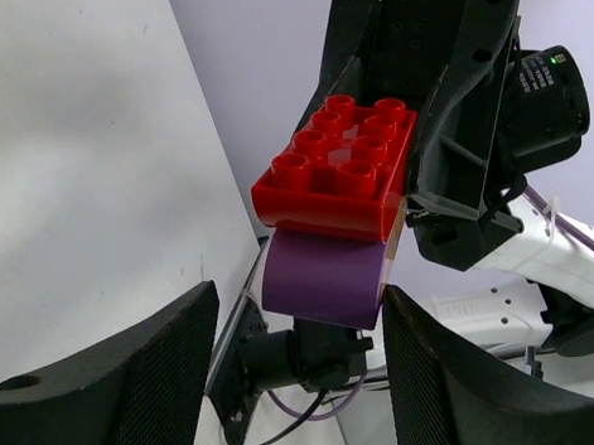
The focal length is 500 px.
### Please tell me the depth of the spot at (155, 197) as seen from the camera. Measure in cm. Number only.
49

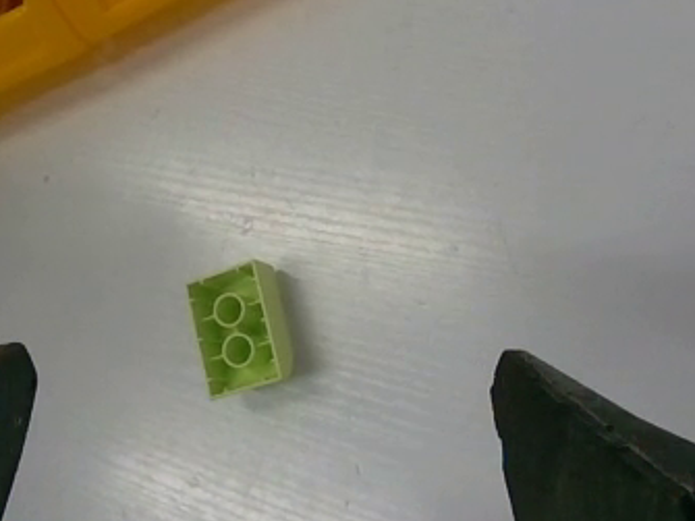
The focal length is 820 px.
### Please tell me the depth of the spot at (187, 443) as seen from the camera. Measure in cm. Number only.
33

